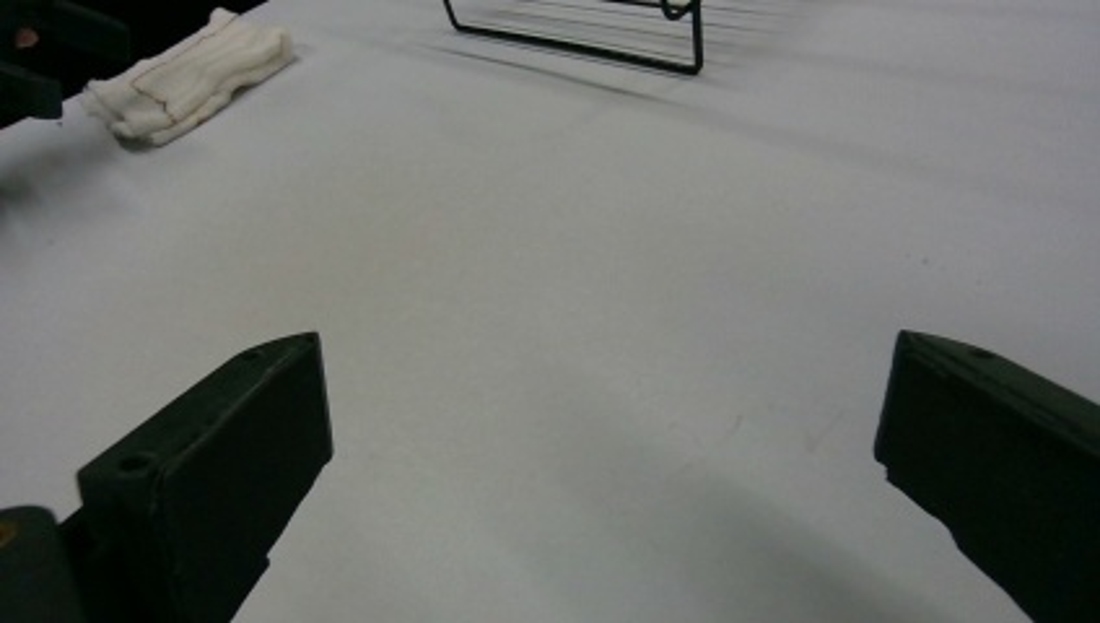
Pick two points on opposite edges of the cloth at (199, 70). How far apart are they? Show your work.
True span ≈ 13.2 cm
Opposite edges: (106, 125), (272, 29)
Apparent span = sqrt((272 - 106)^2 + (125 - 29)^2) = 192 px
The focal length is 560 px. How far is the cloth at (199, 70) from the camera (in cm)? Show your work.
Distance = focal length * true span / apparent span = 560 * 13.2 / 192 = 38.5 cm
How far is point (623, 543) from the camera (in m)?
0.139
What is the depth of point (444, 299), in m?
0.212
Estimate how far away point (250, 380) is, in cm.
7.5
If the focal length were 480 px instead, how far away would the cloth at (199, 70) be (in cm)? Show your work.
Distance = focal length * true span / apparent span = 480 * 13.2 / 192 = 33.0 cm
